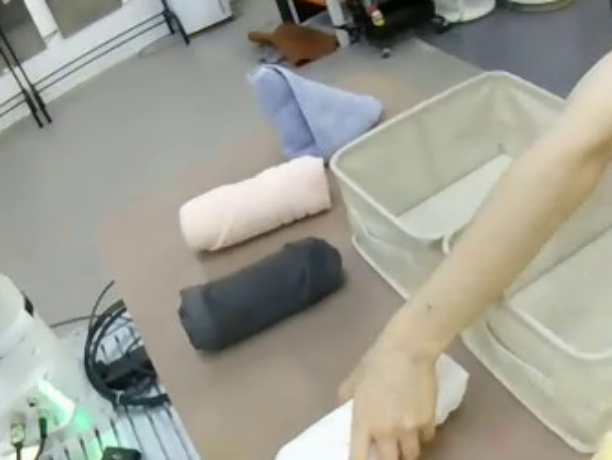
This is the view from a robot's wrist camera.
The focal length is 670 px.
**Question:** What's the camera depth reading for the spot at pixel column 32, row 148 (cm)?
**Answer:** 376.1

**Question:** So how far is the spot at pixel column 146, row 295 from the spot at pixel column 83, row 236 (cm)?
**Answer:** 202.5

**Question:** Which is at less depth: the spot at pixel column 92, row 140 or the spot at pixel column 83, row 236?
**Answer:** spot at pixel column 83, row 236

